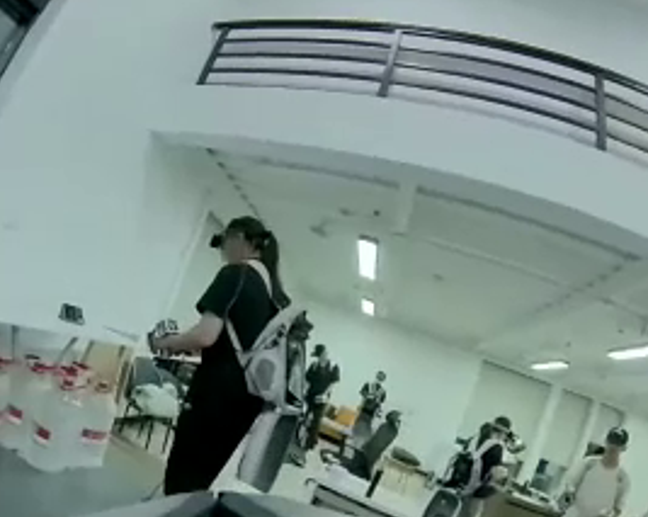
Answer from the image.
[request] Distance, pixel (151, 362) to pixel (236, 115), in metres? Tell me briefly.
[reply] As the crow flies, pixel (151, 362) to pixel (236, 115) is 2.341m.
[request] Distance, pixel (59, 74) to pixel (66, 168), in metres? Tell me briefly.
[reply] As the crow flies, pixel (59, 74) to pixel (66, 168) is 0.594m.
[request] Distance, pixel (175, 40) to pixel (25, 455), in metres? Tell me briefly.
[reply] As the crow flies, pixel (175, 40) to pixel (25, 455) is 3.127m.
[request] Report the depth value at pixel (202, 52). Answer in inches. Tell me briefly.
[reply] Relative to the camera, pixel (202, 52) sits at a depth of 116.4in.
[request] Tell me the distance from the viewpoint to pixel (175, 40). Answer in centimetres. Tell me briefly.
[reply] Looking through the camera, pixel (175, 40) is about 261.6cm away.
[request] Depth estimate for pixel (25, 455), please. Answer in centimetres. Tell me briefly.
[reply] The estimated depth of pixel (25, 455) from the camera is 129.8cm.
